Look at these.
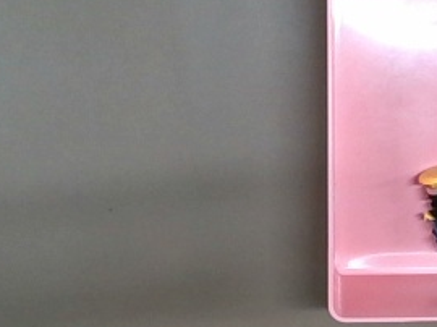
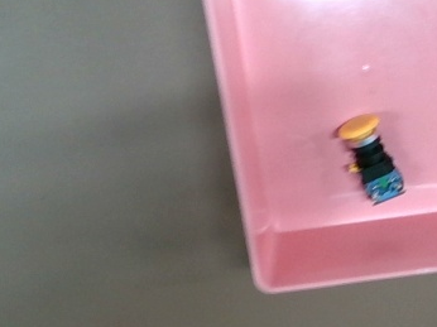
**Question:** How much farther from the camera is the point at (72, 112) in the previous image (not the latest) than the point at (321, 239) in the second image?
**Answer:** 157 mm

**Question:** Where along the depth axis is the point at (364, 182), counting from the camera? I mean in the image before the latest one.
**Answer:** 602 mm

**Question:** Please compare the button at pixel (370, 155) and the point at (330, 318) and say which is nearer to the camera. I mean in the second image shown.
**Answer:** the button at pixel (370, 155)

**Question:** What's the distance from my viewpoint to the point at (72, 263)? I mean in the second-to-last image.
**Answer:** 650 mm

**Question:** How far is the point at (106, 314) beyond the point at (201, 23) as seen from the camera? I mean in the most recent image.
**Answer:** 102 mm

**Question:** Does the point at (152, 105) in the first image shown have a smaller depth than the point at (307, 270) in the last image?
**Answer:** no

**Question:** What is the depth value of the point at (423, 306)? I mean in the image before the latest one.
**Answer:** 539 mm

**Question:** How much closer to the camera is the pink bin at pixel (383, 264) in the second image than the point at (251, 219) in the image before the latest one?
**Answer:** 213 mm

